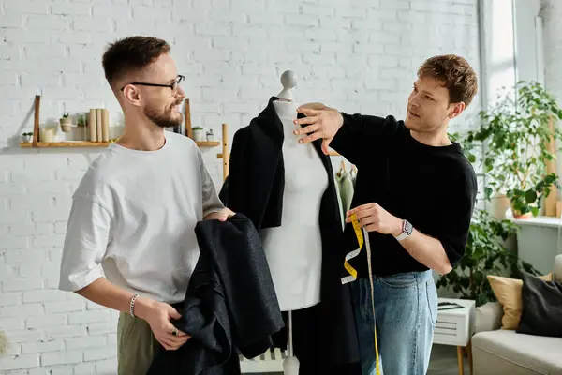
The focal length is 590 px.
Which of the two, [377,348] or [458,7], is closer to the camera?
[377,348]

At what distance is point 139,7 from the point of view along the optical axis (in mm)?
3975

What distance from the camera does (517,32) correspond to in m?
4.86

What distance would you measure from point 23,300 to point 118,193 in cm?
260

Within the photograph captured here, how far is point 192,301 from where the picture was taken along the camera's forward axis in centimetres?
157

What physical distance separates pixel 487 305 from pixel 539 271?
0.94m

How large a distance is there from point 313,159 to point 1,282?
271 cm

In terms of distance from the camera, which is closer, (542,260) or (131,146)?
(131,146)

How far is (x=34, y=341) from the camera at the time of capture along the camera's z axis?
3.81m

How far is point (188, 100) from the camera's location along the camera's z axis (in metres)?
4.06

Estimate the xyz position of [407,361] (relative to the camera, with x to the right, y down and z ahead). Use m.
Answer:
(0.44, 0.60, 2.02)

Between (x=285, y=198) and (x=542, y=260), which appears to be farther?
(x=542, y=260)

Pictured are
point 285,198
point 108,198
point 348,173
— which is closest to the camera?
point 108,198

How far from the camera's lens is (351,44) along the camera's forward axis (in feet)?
14.8

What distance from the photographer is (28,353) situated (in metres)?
3.81

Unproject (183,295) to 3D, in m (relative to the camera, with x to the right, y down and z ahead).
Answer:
(-0.28, 0.31, 1.70)

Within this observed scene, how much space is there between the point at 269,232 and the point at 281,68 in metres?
2.61

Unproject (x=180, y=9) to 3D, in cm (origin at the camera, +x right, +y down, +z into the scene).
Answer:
(-70, -123, 406)

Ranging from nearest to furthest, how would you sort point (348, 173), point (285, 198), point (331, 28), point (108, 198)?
point (108, 198) → point (285, 198) → point (348, 173) → point (331, 28)

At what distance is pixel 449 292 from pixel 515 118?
1.50 meters

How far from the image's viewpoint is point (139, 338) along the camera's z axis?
5.65ft

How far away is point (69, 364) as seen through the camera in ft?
12.7

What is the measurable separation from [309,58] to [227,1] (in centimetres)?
73
